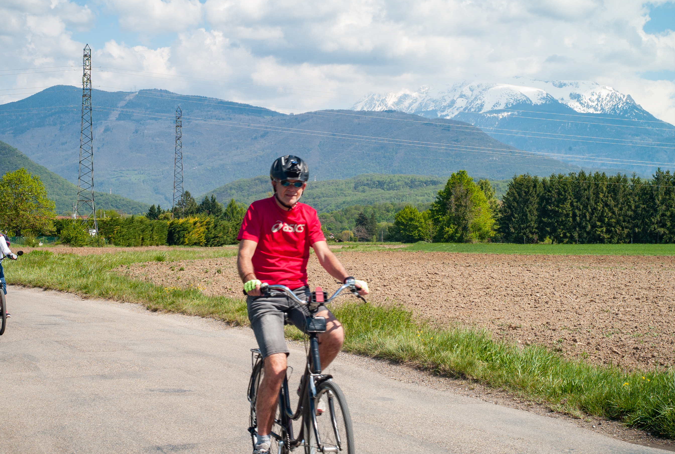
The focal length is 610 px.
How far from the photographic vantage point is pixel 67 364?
850cm

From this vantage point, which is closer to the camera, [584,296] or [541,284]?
[584,296]

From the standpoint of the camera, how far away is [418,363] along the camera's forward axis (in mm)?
9030

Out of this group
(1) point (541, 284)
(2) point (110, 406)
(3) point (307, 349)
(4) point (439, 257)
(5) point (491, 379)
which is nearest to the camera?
(3) point (307, 349)

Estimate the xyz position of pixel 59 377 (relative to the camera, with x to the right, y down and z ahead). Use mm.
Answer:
(-3520, 1908, 7736)

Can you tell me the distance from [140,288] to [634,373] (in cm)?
1376

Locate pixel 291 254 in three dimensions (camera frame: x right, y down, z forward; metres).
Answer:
(-0.35, 0.21, 4.57)

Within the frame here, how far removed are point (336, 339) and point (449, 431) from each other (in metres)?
2.23

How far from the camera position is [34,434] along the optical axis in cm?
550

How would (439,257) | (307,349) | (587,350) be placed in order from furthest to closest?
(439,257), (587,350), (307,349)

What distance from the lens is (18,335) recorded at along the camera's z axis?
10964mm

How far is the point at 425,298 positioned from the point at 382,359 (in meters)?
10.8

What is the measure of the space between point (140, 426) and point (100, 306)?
1079cm

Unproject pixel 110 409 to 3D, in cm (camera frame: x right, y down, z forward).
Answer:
(-234, 189, 631)

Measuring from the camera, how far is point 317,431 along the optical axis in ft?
13.6

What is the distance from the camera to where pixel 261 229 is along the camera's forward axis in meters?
4.50

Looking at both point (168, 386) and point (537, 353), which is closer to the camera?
point (168, 386)

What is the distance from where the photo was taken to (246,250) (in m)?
4.42

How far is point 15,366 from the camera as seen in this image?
839 centimetres

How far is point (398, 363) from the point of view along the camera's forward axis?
9.24 metres

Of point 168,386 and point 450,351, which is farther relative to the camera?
point 450,351

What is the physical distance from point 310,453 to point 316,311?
0.97 metres

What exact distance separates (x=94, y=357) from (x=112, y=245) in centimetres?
6476
